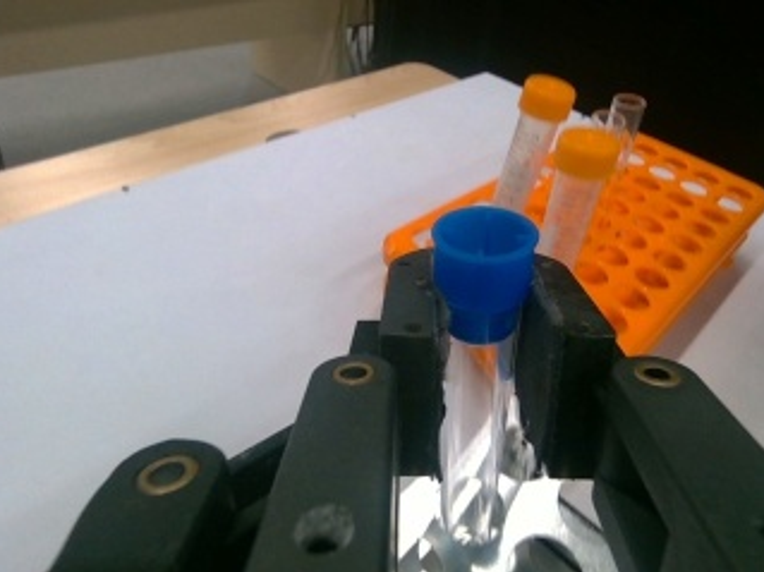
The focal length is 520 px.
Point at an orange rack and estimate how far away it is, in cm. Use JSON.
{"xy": [678, 209], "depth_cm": 30.4}
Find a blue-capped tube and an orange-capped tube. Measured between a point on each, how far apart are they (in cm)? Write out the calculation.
Blue-capped tube: at (484, 235), depth ≈ 10.0 cm
Orange-capped tube: at (547, 92), depth ≈ 20.3 cm
Difference in the image plane ≈ 7.7 cm
Depth difference = 20.3 − 10.0 = 10.3 cm
Distance = √(difference in the image plane² + depth difference²) = √(7.7² + 10.3²) = 12.9 cm
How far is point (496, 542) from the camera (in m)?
0.111
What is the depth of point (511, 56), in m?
1.258
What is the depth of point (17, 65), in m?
1.197
